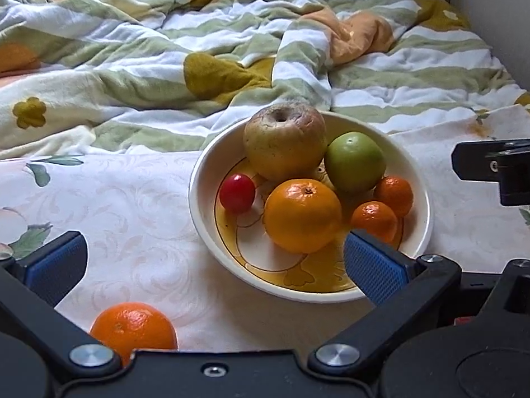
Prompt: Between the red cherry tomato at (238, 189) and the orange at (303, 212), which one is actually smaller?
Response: the red cherry tomato

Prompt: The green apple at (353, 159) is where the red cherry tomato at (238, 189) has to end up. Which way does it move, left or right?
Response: right

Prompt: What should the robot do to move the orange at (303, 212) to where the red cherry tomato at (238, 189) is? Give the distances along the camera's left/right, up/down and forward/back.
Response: left 43 mm; up 12 mm; forward 40 mm

